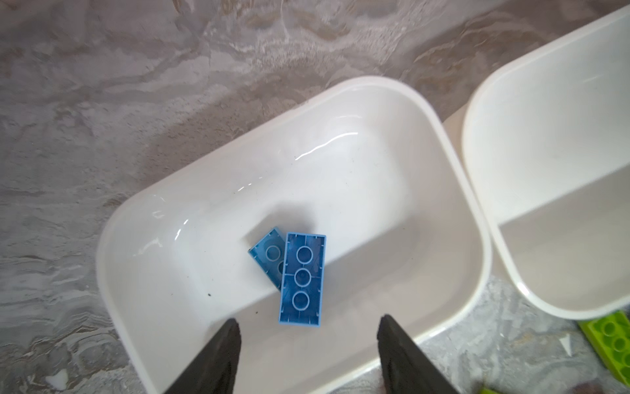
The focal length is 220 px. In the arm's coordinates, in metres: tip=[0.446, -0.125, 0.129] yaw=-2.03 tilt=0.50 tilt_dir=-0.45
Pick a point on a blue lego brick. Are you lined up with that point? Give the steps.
Blue lego brick: at (303, 276)
Spot straight below the gripper: (309, 274)
Gap right in the picture ≈ -0.004 m
Gap up in the picture ≈ -0.002 m
Picture right, in the arm's axes = (cos(yaw), sin(yaw)) = (cos(-2.03), sin(-2.03)) = (-0.443, -0.896)
Picture up, in the arm's axes = (-sin(yaw), cos(yaw)) = (0.896, -0.443)
Move = gap right · picture right + gap up · picture up = -0.004 · (-0.443, -0.896) + (-0.002) · (0.896, -0.443) = (0.000, 0.004) m
New position = tip + move = (0.446, -0.125) + (0.000, 0.004) = (0.446, -0.121) m
Length of the move = √(0.000² + 0.004²) = 0.004 m
Lined up (within 0.02 m)? 0.004 < 0.02, so yes
